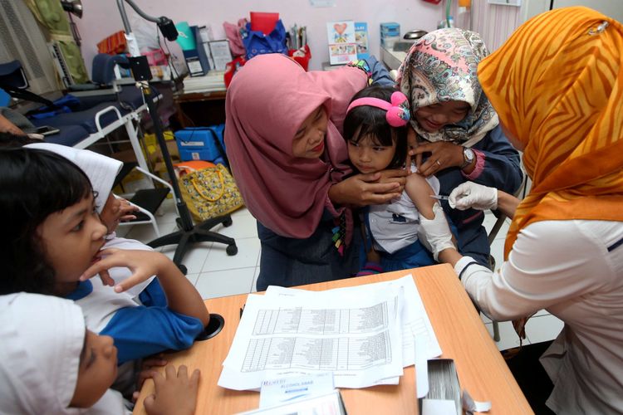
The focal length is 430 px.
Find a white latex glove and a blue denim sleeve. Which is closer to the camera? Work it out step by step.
White latex glove: pixel (435, 232), depth ≈ 93.4 cm
Blue denim sleeve: pixel (150, 331), depth ≈ 64.8 cm
Compare the depths: 64.8 < 93.4
Closer: blue denim sleeve
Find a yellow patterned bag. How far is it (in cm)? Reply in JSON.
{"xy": [209, 191], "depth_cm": 207.2}
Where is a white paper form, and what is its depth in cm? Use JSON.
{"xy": [316, 340], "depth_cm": 66.8}
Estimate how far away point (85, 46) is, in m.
2.531
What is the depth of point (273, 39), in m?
2.256
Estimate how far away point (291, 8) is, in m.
2.416
